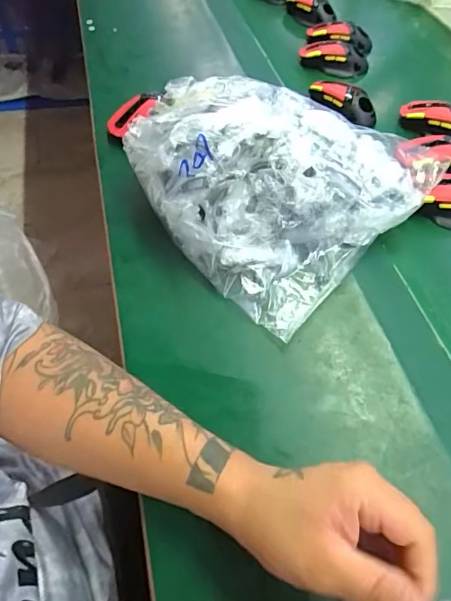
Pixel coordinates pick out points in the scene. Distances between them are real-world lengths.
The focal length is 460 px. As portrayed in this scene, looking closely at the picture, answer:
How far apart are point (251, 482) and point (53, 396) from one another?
0.160 metres

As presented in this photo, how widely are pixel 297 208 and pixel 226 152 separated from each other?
95 mm

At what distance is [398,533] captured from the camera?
0.288 metres

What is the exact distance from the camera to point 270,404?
0.431 meters

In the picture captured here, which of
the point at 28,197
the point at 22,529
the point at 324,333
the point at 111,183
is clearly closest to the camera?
the point at 22,529

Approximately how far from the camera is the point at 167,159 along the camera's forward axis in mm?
482

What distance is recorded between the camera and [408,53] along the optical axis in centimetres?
91.1

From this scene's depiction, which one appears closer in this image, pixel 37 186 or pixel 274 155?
pixel 274 155

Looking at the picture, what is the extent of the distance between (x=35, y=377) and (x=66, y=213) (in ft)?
4.016

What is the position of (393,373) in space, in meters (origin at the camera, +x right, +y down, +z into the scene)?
(0.158, 0.067, 0.435)

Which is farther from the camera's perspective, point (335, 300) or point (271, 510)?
point (335, 300)

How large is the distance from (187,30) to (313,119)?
583 mm

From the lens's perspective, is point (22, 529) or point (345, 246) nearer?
point (22, 529)

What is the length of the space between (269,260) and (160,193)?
0.137 metres

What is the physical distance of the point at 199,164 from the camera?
470 mm

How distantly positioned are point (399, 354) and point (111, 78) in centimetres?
58.8

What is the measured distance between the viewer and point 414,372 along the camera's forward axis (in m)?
0.435

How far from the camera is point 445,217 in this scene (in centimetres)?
52.8

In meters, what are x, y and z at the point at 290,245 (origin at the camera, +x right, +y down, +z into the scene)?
(0.070, -0.060, 0.486)

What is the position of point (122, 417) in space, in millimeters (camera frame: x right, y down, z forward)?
(-75, 84, 366)

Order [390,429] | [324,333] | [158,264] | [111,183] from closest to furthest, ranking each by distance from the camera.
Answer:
[390,429] → [324,333] → [158,264] → [111,183]

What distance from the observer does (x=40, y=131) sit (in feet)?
5.581

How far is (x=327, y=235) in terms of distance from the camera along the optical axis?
1.583 ft
